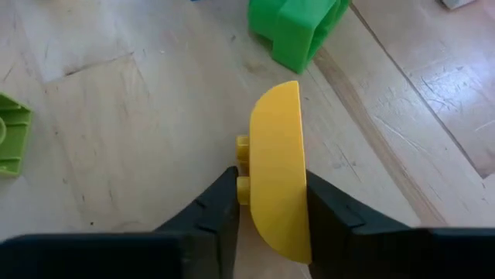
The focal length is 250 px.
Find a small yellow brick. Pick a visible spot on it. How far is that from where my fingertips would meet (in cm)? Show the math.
Where the fingertips would meet: at (271, 181), depth: about 10.9 cm
Small yellow brick: at (276, 167), depth: about 8.6 cm
Forward = object depth - fingertip depth = 8.6 - 10.9 = -2.3 cm
Right of the fingertips: about -0.1 cm
Down from the fingertips: about -0.9 cm
Total distance = sqrt(forward^2 + right^2 + down^2) = sqrt((-2.3)^2 + (-0.1)^2 + (-0.9)^2) = 2.5 cm
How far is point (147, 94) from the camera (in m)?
0.12
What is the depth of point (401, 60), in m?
0.15
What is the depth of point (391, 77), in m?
0.14
